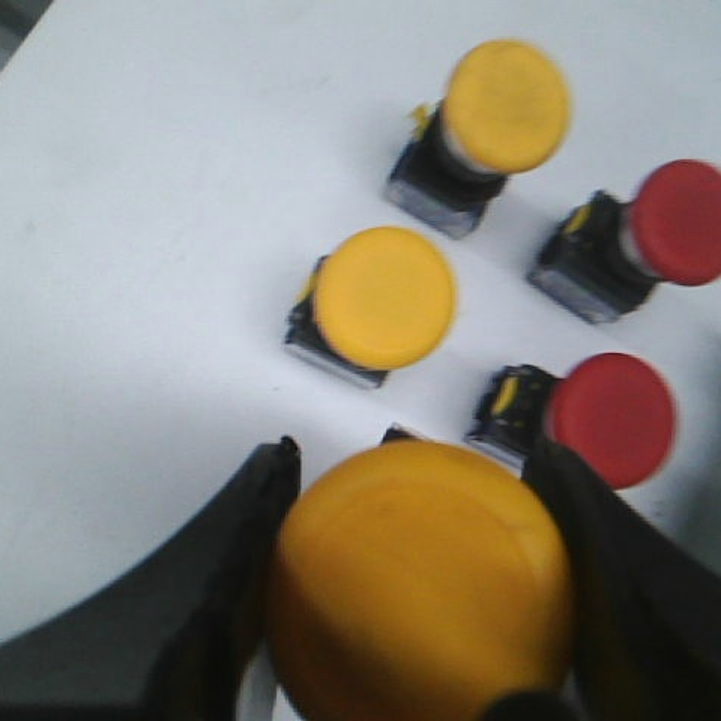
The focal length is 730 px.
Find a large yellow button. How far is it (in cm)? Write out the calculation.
Pixel: (386, 284)
Edges: (384, 227), (384, 368)
Span in the image = 368 − 227 = 141 px
True span ≈ 3.7 cm
Depth = focal length × true span / span in the image = 730 × 3.7 / 141 = 19.2 cm
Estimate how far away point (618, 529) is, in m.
0.094
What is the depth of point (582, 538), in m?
0.097
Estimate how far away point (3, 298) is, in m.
0.236
